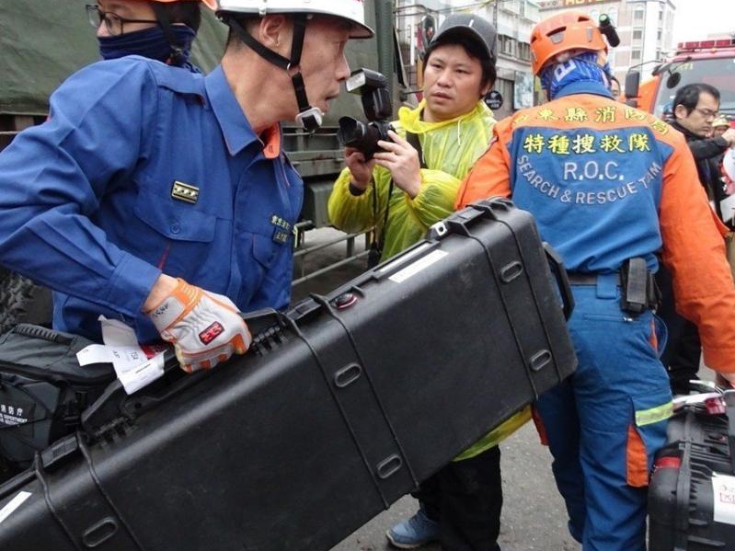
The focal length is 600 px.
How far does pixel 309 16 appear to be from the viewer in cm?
135

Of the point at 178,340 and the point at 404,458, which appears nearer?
the point at 178,340

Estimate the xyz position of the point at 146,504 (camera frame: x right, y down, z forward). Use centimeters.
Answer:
(-42, 44, 115)

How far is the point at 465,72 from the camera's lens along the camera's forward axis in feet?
7.53

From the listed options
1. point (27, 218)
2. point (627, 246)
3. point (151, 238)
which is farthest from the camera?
point (627, 246)

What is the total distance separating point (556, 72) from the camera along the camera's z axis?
2036 mm

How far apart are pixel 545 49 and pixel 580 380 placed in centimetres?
110

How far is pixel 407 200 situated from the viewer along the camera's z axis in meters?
2.11

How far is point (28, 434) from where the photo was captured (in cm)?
125

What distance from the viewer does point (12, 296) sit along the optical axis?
2.61 metres

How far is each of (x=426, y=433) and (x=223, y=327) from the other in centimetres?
55

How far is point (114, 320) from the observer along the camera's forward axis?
1294mm

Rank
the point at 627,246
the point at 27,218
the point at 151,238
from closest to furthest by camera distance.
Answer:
the point at 27,218 → the point at 151,238 → the point at 627,246

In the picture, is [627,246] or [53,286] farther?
[627,246]

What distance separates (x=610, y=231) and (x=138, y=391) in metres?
1.41

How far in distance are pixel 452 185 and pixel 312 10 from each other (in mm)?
929

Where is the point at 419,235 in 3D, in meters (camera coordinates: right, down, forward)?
(0.20, -0.16, 2.33)

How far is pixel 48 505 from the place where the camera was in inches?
42.7

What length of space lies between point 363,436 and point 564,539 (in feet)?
5.82

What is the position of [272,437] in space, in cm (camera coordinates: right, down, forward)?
(-19, 33, 123)

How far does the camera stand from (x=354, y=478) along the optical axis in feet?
4.36

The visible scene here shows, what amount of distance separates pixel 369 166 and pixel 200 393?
3.88 feet

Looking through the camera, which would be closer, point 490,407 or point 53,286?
point 53,286
